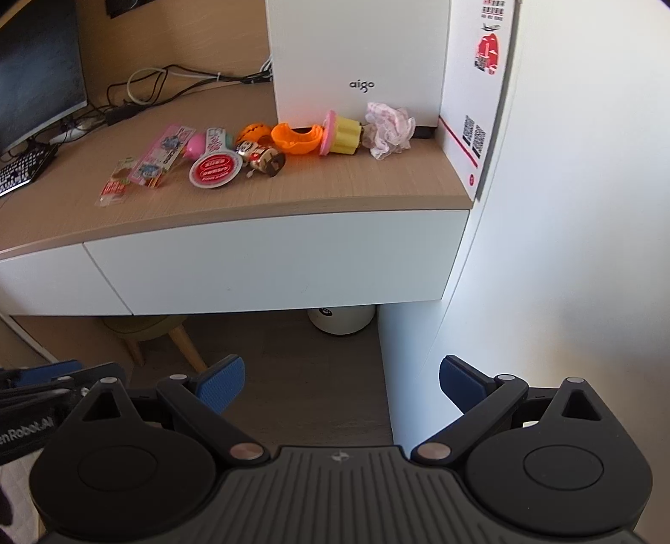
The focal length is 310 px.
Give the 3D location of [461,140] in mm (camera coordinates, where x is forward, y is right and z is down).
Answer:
(308, 137, -144)

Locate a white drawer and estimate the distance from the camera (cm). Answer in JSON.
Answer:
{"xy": [269, 264], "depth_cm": 36.5}

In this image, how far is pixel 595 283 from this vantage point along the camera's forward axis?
143mm

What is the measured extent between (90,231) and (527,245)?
463 millimetres

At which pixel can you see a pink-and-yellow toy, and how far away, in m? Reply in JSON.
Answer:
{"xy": [341, 134], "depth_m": 0.338}

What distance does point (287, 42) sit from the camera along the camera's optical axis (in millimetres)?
297

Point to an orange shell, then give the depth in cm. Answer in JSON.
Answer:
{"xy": [294, 138], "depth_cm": 36.7}

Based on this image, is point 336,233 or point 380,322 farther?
point 380,322

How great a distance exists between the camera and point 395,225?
0.332 meters

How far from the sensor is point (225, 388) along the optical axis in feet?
0.357

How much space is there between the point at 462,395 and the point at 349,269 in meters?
0.279

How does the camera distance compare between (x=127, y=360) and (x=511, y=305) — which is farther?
(x=127, y=360)

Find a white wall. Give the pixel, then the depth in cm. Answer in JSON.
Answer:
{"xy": [571, 208], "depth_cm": 16.2}

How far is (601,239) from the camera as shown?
0.136 meters

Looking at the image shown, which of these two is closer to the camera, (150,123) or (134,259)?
(134,259)

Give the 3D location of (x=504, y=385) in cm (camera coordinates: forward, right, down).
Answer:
(8.0, 5.0, 3.3)

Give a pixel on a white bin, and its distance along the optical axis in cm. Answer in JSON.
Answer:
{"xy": [341, 321], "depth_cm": 103.1}

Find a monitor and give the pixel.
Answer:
[35, 68]

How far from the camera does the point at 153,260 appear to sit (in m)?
0.349

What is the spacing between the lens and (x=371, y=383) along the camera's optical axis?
3.251ft

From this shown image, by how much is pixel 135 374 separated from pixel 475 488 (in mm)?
1293

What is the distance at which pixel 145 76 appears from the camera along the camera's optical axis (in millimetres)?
627

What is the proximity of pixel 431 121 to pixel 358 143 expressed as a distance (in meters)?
0.119
